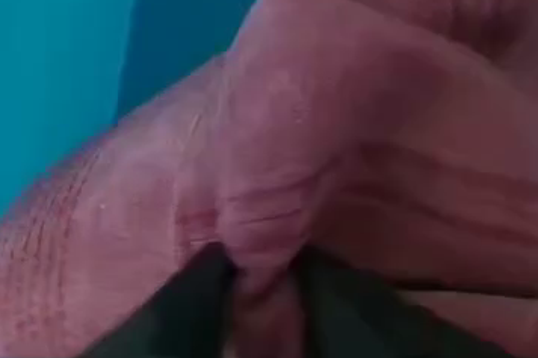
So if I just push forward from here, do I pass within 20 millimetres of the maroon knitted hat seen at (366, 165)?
no

